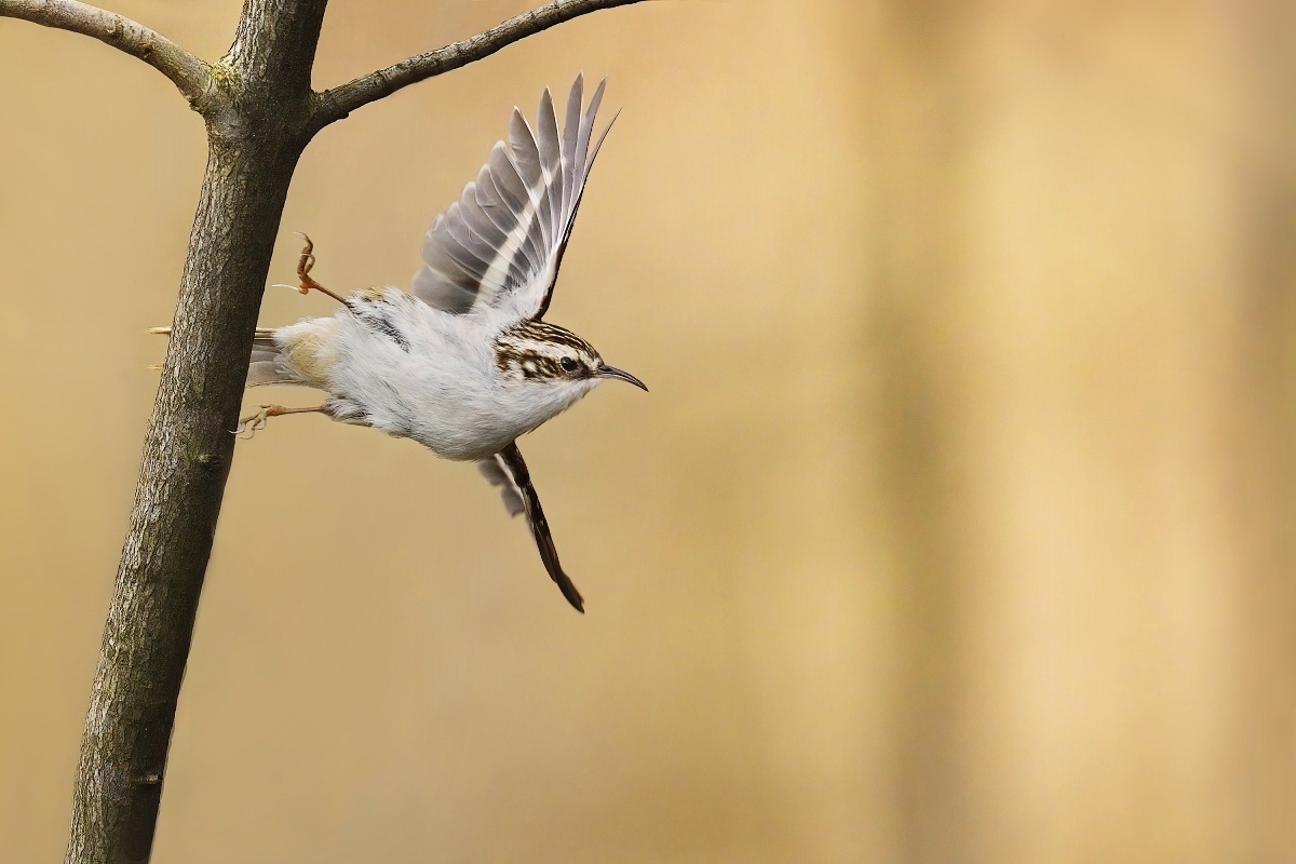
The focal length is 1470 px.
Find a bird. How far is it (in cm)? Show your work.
Pixel: (464, 320)
Edges: (397, 436), (604, 79)
Size in pixels = √((604 - 397)² + (436 - 79)²) = 413 px
True size ≈ 10.0 cm
Distance from the camera = focal length × true size / size in pixels = 1470 × 10.0 / 413 = 35.6 cm
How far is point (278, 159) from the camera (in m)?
0.298
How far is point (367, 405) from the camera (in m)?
0.345
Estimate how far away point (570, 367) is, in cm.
34.4
